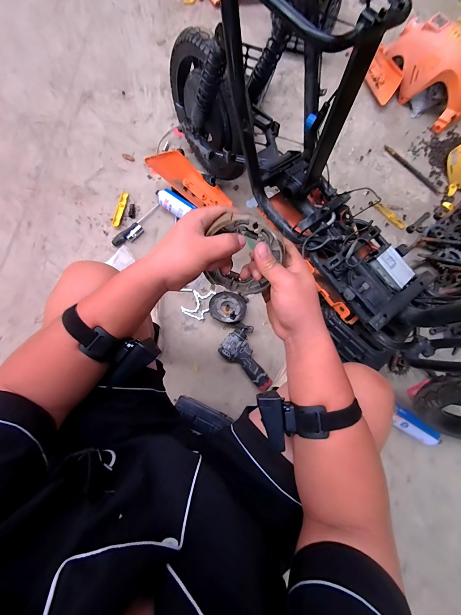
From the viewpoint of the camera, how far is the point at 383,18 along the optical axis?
36.9 centimetres

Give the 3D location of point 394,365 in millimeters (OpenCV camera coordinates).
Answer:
(580, 203, 912)

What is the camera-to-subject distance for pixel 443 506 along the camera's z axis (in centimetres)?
91.7

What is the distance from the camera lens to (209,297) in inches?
37.18

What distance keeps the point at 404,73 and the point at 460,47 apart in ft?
0.591

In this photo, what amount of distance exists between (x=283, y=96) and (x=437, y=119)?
67.4 centimetres

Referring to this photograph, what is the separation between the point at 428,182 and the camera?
43.28 inches

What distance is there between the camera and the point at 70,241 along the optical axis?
98.5 centimetres

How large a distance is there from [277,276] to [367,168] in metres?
1.119

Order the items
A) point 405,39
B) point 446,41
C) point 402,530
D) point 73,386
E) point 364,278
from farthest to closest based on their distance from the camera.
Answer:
1. point 405,39
2. point 446,41
3. point 402,530
4. point 364,278
5. point 73,386

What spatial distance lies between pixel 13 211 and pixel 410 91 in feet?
5.682

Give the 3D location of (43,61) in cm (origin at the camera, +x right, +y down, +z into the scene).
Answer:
(-84.2, -110.8, 116.2)

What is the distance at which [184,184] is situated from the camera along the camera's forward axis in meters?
0.983

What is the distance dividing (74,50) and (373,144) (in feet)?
4.747

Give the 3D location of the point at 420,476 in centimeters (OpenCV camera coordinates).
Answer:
(66.9, 59.4, 90.8)

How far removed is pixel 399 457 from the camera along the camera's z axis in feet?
2.885

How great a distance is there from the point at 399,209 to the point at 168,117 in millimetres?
1051

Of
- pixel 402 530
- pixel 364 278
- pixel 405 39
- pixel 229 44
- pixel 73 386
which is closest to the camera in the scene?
pixel 73 386

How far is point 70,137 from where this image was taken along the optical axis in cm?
108.7

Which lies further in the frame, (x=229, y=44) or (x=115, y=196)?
(x=115, y=196)

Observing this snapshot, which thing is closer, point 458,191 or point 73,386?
point 73,386

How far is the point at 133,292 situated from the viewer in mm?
308

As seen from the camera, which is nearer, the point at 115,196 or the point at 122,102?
the point at 115,196
